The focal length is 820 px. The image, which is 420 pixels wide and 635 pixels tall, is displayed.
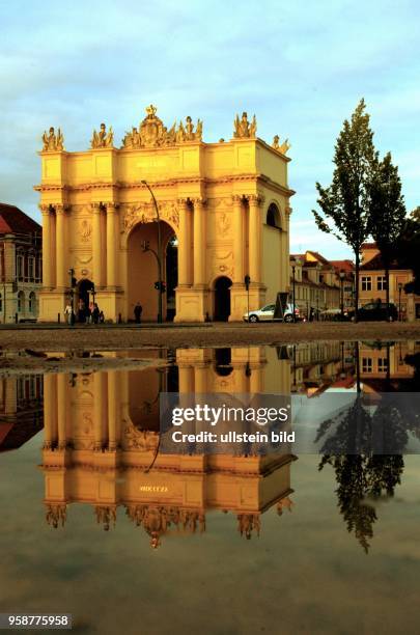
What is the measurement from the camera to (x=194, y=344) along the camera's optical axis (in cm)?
2458

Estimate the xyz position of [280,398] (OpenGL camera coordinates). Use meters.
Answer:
(0.84, -0.97, -9.80)

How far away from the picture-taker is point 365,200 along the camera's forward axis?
163 feet

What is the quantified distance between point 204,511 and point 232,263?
61.0 meters

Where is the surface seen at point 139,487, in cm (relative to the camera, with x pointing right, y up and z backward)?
(-41, -99, -480)

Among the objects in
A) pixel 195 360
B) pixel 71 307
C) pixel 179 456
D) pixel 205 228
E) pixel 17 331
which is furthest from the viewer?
pixel 205 228

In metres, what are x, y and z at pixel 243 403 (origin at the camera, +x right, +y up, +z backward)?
(0.37, -0.96, -9.20)

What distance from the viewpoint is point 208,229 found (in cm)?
6619

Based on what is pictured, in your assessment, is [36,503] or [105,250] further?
[105,250]

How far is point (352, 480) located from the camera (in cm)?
506

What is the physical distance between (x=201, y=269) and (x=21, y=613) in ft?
205

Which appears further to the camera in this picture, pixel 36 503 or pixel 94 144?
pixel 94 144

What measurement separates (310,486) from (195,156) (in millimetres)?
61518

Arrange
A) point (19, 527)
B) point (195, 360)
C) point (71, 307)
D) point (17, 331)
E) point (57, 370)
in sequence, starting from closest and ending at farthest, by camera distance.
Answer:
point (19, 527) → point (57, 370) → point (195, 360) → point (17, 331) → point (71, 307)

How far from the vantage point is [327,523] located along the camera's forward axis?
4.08m

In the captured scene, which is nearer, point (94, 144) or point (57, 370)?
point (57, 370)

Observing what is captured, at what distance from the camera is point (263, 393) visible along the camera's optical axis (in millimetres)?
10477

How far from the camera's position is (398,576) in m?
3.29

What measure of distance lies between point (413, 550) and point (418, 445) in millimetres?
2841

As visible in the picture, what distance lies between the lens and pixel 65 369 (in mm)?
14320

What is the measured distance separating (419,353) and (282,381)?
845 cm

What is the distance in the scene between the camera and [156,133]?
68.2 meters

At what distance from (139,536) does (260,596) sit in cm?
91
